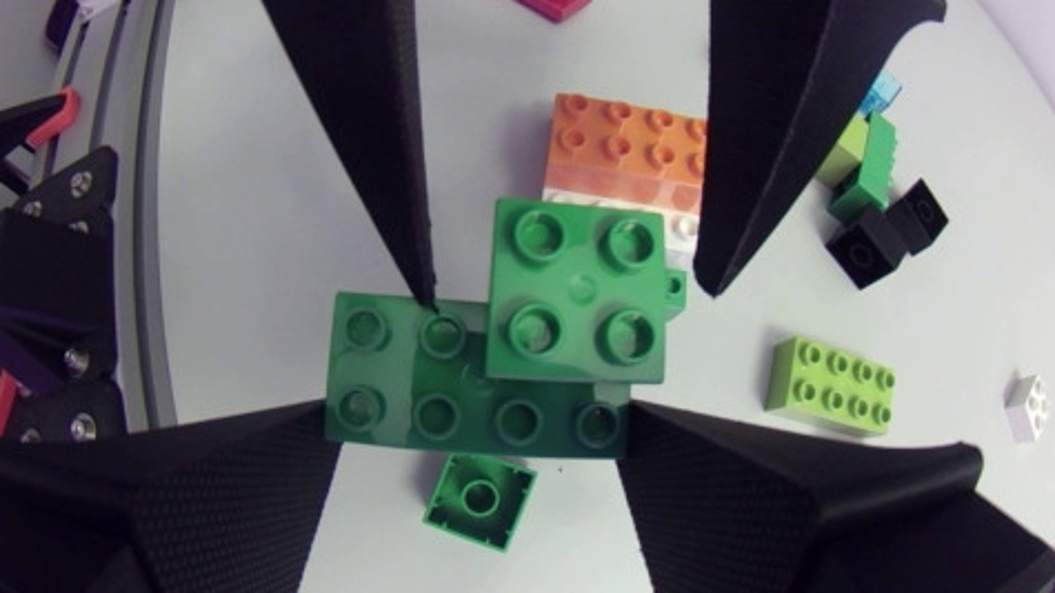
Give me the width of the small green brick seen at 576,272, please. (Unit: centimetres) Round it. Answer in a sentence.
Edge to edge, the small green brick seen at 576,272 spans 3 centimetres.

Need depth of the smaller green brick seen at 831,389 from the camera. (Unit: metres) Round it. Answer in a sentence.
The camera sees the smaller green brick seen at 831,389 at a depth of 0.17 metres.

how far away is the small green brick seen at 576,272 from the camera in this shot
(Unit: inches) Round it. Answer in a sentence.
Relative to the camera, the small green brick seen at 576,272 sits at a depth of 4 inches.

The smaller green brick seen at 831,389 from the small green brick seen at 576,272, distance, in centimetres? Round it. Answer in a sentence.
distance from the smaller green brick seen at 831,389 to the small green brick seen at 576,272 is roughly 16 centimetres

